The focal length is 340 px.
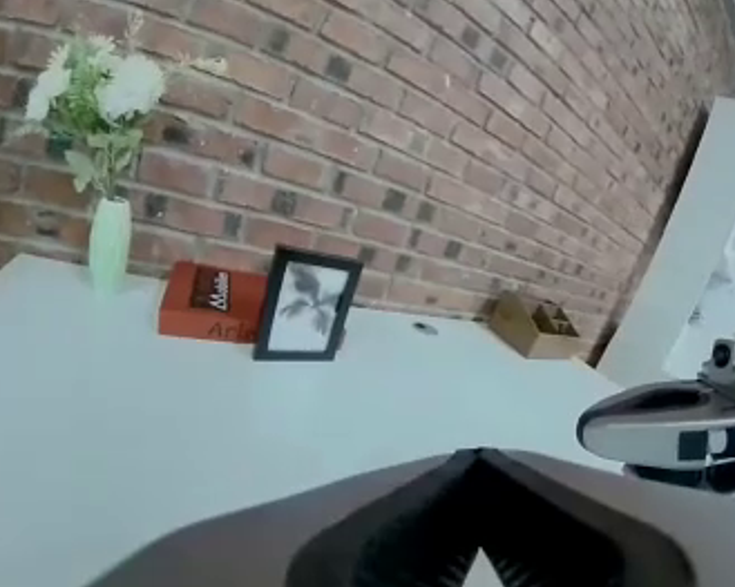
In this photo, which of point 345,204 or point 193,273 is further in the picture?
point 345,204

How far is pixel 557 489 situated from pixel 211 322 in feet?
1.46

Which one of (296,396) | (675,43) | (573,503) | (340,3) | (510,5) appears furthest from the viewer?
(675,43)

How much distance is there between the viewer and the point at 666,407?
17.0cm

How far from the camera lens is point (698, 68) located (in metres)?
0.75

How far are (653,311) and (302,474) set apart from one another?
1353 mm

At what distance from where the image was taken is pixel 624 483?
6.4 centimetres

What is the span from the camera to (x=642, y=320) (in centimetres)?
104.2

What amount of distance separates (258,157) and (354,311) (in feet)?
1.08

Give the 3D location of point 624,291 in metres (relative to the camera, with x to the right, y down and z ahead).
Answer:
(1.071, 0.001, 1.152)

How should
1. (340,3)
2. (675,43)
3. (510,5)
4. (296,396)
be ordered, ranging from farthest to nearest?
(675,43)
(510,5)
(340,3)
(296,396)

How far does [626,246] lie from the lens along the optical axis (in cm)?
102.1

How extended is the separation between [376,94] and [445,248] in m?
0.35

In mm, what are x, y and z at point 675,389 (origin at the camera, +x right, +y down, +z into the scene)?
(212, 74, 170)

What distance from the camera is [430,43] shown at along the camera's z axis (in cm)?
51.3

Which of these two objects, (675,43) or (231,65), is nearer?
(231,65)

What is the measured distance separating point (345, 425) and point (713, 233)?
138.8 cm

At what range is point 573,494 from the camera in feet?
0.22

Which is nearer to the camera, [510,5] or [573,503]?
[573,503]

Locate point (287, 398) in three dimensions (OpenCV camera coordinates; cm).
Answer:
(-9.6, 12.1, 40.0)

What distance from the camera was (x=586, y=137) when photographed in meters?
0.72

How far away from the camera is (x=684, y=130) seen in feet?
2.86

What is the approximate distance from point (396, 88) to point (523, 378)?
60.8 cm
